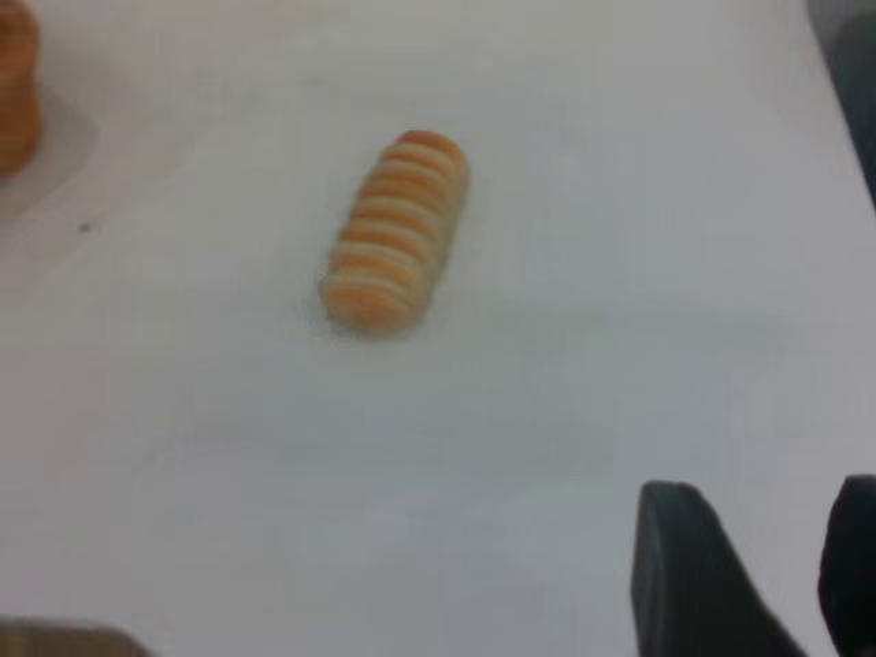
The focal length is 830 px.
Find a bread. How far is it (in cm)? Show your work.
Pixel: (393, 229)
Opposite edges: (349, 212), (448, 255)
Size in pixels = sqrt((448 - 349)**2 + (255 - 212)**2) = 108 px
Real size ~ 6.5 cm
Distance from the camera = focal length * real size / size in pixels = 830 * 6.5 / 108 = 50.0 cm
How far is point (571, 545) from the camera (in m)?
0.430
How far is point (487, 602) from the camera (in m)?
0.414
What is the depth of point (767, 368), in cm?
48.5
